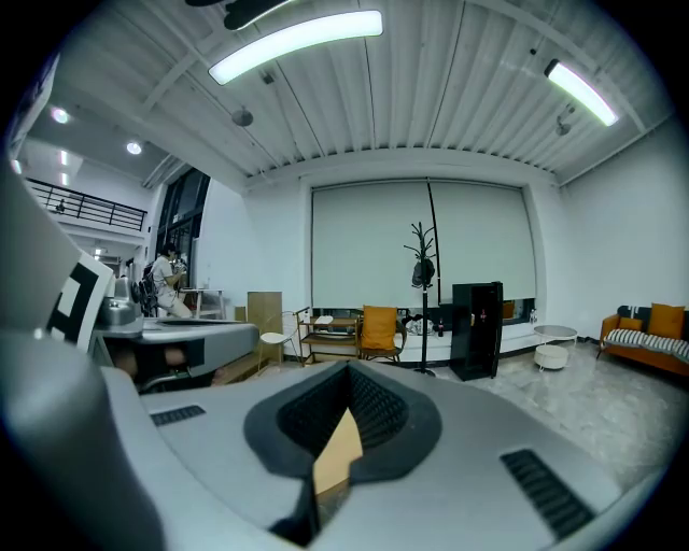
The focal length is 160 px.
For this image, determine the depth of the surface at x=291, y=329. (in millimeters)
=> 2090 mm
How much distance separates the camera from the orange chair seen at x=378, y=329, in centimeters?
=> 172.3 cm
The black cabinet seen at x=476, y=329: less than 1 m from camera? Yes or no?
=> No
